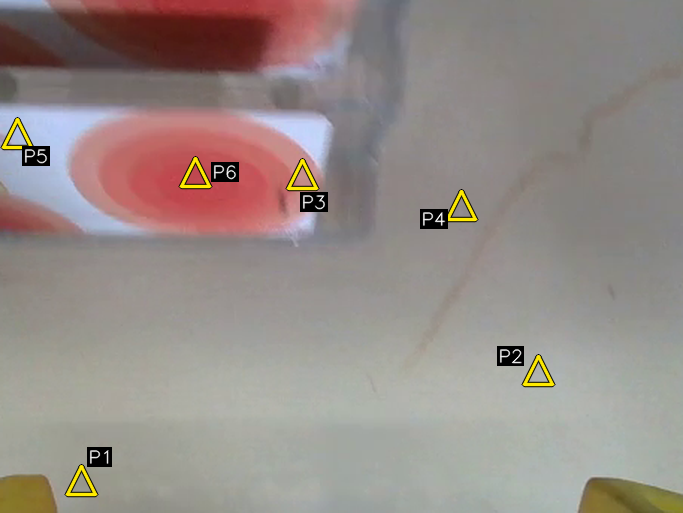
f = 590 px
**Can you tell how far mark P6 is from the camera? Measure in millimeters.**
122

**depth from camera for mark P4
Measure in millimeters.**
165

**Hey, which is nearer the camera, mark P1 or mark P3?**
mark P3

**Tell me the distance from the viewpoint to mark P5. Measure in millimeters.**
109

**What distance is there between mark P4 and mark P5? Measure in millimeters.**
110

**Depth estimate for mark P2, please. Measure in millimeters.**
174

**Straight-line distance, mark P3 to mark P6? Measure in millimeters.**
22

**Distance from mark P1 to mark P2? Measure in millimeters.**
137

